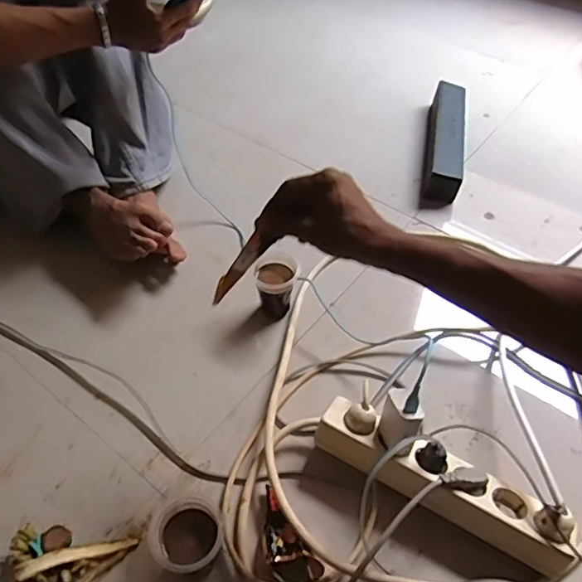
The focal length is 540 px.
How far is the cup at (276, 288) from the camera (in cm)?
79.2
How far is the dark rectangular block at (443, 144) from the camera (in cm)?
105.1
